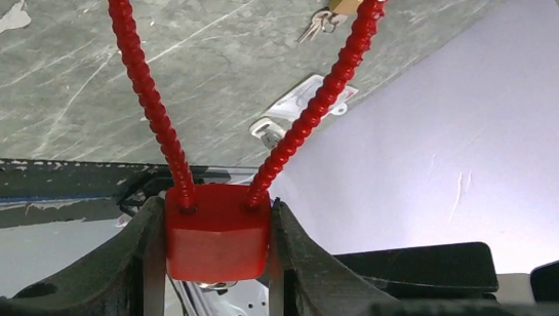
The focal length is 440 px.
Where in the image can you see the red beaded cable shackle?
[131,60]

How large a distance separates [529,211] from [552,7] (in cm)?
31.4

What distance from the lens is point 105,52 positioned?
0.934 ft

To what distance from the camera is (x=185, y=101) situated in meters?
0.41

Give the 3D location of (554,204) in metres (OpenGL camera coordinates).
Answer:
(0.411, -0.070, -0.698)

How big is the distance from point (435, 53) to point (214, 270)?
0.72 meters

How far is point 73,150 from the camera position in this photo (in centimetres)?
37.3

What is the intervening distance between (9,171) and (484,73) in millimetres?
692

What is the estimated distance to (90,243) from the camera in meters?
0.63

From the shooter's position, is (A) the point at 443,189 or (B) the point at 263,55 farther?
(A) the point at 443,189

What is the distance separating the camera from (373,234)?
79.6cm

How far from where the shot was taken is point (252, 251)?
134mm

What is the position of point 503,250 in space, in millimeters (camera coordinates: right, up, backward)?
(347, -145, -720)

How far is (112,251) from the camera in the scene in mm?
94

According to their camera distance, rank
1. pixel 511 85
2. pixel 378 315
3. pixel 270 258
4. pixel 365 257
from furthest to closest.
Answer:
1. pixel 511 85
2. pixel 365 257
3. pixel 270 258
4. pixel 378 315

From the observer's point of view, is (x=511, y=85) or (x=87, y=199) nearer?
(x=87, y=199)

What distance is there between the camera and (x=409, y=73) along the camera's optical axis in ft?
2.54

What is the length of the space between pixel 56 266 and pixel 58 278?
25.18 inches
